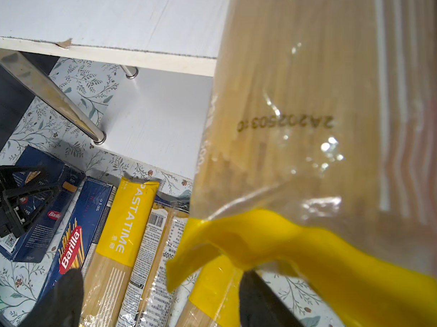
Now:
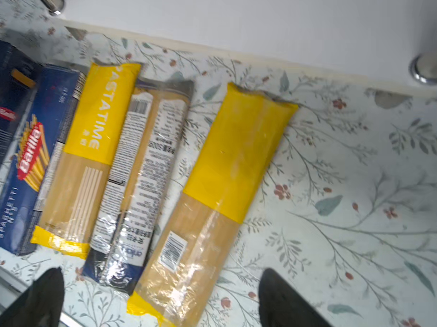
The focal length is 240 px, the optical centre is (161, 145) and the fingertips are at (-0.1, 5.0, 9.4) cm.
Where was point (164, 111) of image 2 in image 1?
[176, 226]
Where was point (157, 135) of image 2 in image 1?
[170, 247]
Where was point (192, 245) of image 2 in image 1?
out of view
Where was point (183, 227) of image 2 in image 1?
out of view
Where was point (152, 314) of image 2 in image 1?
out of view
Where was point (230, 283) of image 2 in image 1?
out of view
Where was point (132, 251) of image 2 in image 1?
out of view
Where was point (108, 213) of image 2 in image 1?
[128, 312]
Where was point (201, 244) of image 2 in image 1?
out of view
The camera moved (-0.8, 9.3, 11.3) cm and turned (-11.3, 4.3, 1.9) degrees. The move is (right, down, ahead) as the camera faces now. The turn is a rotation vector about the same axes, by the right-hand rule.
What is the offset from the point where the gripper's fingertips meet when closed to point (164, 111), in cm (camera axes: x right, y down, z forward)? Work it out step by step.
In image 1: (176, 226)
Lens distortion: small, but non-square pixels can throw off triangulation
Depth by eye ≈ 33.0 cm
Right of the camera ≈ 0.5 cm
Down from the camera ≈ -4.4 cm
Offset = (right, down, depth) - fingertips = (0.5, -4.4, 33.0) - (-0.1, 5.0, 9.4) = (0.6, -9.4, 23.6) cm
Between the fingers? no
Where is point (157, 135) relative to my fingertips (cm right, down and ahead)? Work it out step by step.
In image 1: (170, 247)
Lens distortion: small, but non-square pixels can throw off triangulation
Depth by eye ≈ 32.5 cm
Right of the camera ≈ -0.5 cm
Down from the camera ≈ -1.2 cm
Offset = (right, down, depth) - fingertips = (-0.5, -1.2, 32.5) - (-0.1, 5.0, 9.4) = (-0.4, -6.2, 23.1) cm
Between the fingers? no
